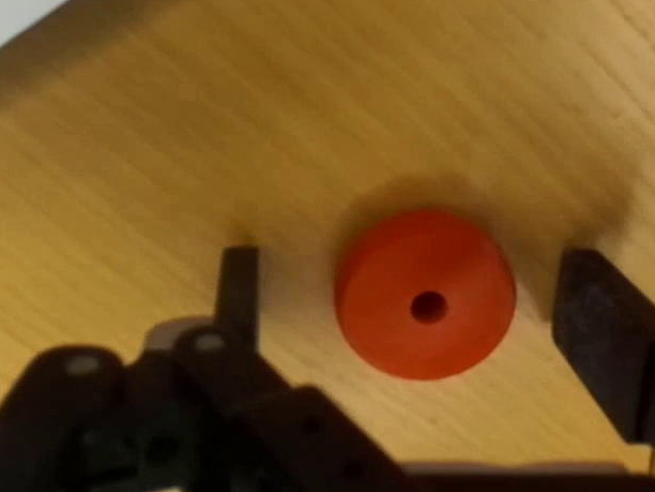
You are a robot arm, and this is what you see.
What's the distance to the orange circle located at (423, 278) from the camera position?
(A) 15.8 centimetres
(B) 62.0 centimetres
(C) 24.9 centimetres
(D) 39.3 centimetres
A
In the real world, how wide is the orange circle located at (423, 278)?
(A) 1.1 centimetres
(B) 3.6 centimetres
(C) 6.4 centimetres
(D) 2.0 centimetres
B
